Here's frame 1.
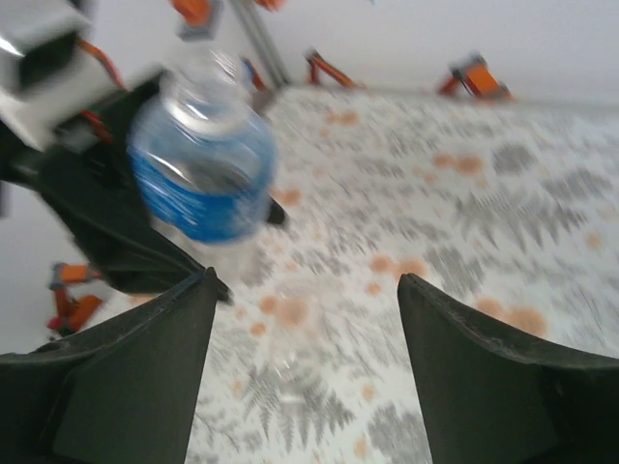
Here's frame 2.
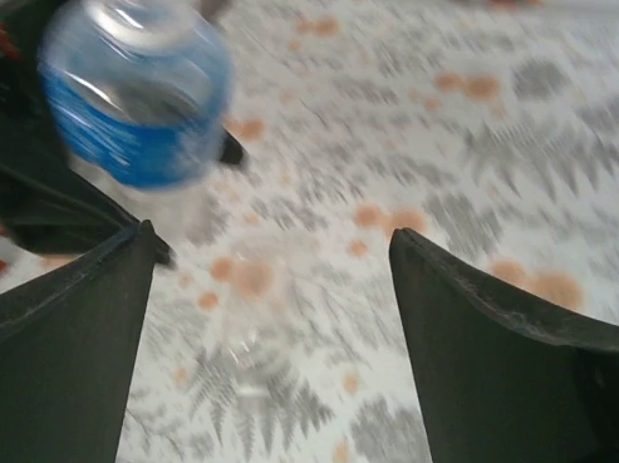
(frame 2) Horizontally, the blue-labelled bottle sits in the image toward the left.
